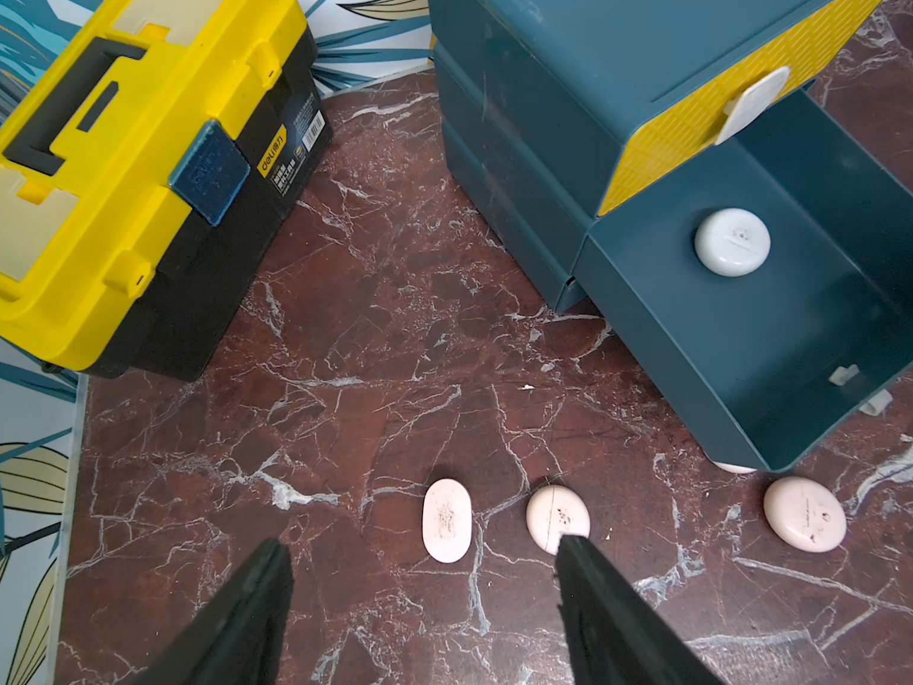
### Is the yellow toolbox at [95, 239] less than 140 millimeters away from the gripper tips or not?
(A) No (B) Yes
(A)

